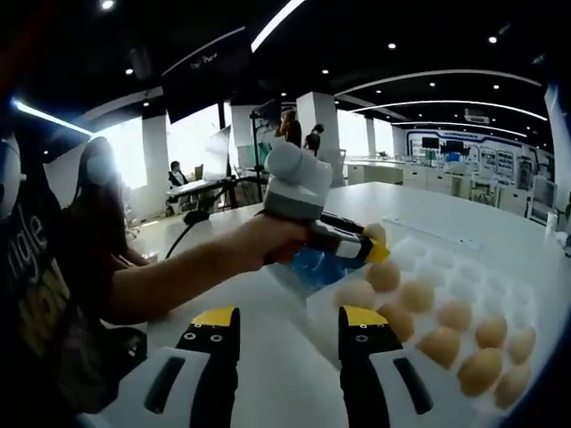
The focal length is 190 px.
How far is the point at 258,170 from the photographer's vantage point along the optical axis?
1.93m

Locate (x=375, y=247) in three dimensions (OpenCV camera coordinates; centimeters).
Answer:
(10.7, 3.3, 21.5)

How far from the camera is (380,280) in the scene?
181mm

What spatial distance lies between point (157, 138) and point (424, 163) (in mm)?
7523

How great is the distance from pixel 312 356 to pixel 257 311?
0.10 metres

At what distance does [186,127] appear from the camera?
3.71 meters

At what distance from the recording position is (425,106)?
378.9 centimetres

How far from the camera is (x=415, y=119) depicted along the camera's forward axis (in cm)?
480.3

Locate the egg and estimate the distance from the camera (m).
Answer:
(376, 234), 0.244 m

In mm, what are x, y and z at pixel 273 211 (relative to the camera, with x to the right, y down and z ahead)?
(-16, -10, 202)

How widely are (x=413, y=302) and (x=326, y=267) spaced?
130 millimetres

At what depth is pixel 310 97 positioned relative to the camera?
384.7 centimetres

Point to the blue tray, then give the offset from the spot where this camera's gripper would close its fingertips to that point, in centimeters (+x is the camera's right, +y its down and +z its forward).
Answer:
(308,266), offset (1.6, 0.8, 13.1)

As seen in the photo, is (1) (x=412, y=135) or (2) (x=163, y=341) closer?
(2) (x=163, y=341)

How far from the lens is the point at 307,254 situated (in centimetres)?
28.3

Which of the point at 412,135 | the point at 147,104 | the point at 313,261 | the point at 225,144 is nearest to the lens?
the point at 313,261

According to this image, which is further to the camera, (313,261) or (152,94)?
(152,94)

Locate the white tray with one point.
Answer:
[451,267]

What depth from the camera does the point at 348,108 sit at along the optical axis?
495.0cm

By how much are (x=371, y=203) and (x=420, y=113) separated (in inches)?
264.85
